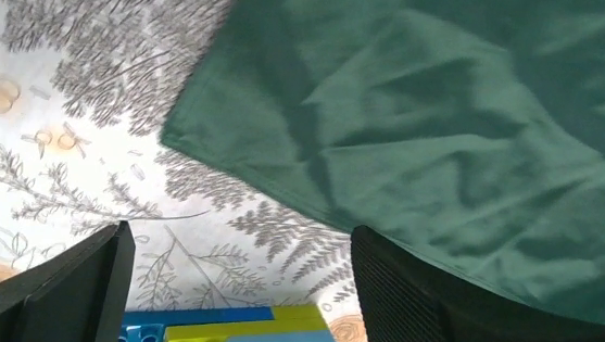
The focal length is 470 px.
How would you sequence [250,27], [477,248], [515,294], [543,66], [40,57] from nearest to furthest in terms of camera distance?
[40,57] < [250,27] < [543,66] < [477,248] < [515,294]

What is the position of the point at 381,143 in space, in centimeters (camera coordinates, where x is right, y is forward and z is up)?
(3.9, 24.3, 1.4)

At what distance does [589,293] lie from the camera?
40.3 cm

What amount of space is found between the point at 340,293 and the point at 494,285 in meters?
0.125

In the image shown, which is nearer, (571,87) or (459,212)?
(571,87)

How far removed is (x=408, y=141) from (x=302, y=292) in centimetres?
11.0

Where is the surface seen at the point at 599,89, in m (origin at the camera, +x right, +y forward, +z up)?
(0.162, 0.276, 0.045)

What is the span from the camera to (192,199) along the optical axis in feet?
0.722

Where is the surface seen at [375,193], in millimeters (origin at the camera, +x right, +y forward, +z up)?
(38, 260, -12)

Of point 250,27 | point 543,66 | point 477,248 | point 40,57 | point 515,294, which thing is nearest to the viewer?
point 40,57

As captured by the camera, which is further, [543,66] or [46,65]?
[543,66]

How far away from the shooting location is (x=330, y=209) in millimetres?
254

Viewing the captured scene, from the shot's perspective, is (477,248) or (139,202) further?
(477,248)

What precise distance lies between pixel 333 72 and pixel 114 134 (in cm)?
9.9

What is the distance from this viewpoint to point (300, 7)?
0.189 meters

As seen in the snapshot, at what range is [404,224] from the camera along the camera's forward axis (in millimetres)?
282

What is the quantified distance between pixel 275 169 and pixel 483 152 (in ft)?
0.400

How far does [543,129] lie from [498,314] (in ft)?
0.755

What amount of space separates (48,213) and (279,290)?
0.452ft

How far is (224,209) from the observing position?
0.754 ft

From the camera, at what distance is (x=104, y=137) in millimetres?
188

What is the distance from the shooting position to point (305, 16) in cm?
19.2

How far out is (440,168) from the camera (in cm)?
26.7
